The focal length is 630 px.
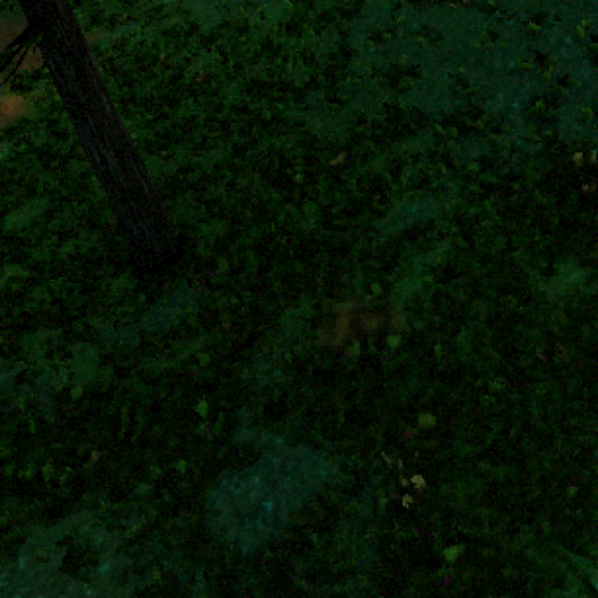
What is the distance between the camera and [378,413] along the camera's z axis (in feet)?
26.8

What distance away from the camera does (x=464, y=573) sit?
6406mm

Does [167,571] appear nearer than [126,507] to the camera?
Yes

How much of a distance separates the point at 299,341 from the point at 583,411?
4386 millimetres

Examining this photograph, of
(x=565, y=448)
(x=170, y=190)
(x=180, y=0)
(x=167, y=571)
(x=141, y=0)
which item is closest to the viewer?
(x=565, y=448)

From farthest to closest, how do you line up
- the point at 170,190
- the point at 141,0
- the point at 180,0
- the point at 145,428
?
the point at 141,0
the point at 180,0
the point at 170,190
the point at 145,428

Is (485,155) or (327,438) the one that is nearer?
(327,438)

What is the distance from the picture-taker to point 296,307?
1073cm

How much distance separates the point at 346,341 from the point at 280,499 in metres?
2.47

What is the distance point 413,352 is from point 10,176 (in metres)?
12.6

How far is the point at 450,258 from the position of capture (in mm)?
9734

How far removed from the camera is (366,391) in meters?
8.53

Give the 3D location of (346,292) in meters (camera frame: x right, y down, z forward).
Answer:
(0.83, -0.12, 10.43)

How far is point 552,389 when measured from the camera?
770cm

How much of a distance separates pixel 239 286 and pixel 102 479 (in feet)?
13.6

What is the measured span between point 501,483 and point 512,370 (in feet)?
5.38

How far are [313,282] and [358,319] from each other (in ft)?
4.56

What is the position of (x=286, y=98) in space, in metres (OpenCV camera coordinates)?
(-0.26, -4.64, 14.38)

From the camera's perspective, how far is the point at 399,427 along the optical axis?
25.9 ft

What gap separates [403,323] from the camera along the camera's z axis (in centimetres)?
930

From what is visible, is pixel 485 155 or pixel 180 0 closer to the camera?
pixel 485 155

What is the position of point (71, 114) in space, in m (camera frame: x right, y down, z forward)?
(-3.58, -2.94, 10.07)

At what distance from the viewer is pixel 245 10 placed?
16740 millimetres
